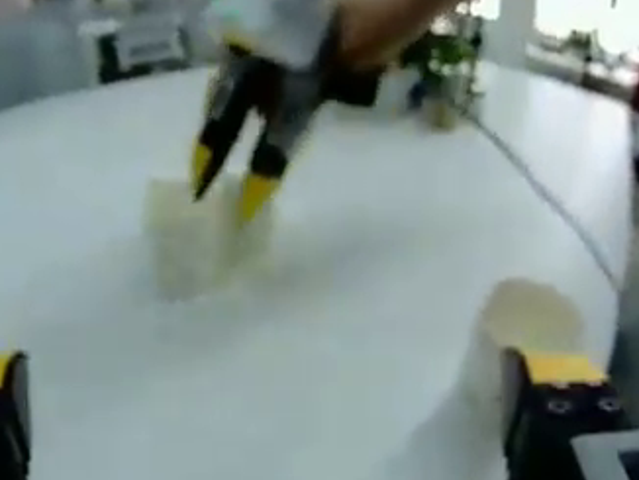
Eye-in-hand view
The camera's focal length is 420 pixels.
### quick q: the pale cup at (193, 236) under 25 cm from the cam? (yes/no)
No

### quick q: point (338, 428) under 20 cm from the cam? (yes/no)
No

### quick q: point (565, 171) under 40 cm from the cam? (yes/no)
No

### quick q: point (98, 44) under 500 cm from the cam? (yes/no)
Yes

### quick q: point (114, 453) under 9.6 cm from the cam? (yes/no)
No

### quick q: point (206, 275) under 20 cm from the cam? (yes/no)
No

